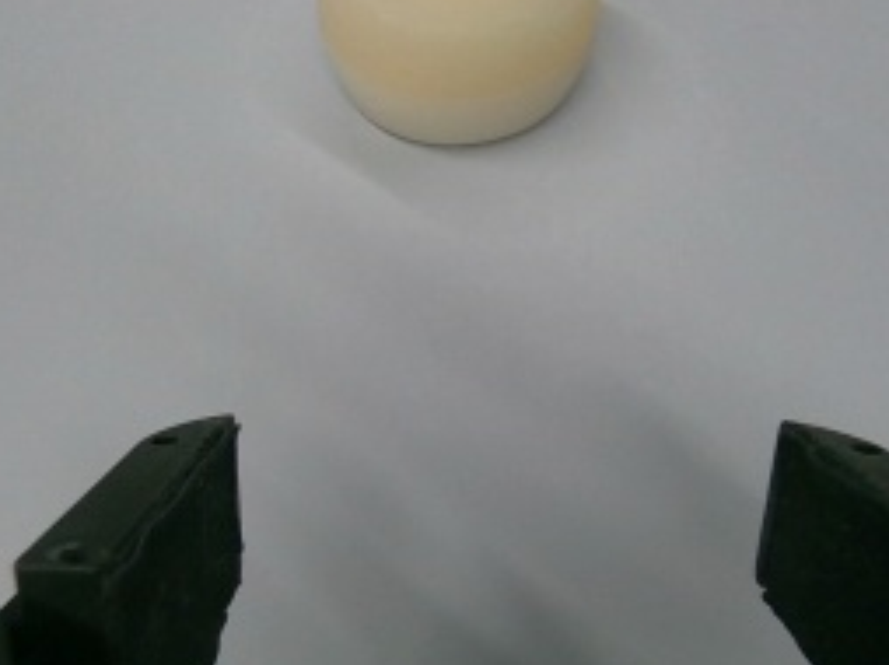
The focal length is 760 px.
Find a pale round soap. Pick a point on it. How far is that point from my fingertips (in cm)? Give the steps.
Where the fingertips would meet: pixel (486, 449), depth ≈ 11.2 cm
Pale round soap: pixel (460, 57), depth ≈ 16.4 cm
Ahead = object depth − fingertip depth = 16.4 − 11.2 = 5.2 cm
Right of the fingertips ≈ -0.1 cm
Down from the fingertips ≈ -8.2 cm
Straight-line distance = √(ahead² + right² + down²) = √(5.2² + (-0.1)² + (-8.2)²) = 9.7 cm
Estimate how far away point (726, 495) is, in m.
0.147
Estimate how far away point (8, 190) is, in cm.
18.9
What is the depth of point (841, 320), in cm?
16.2
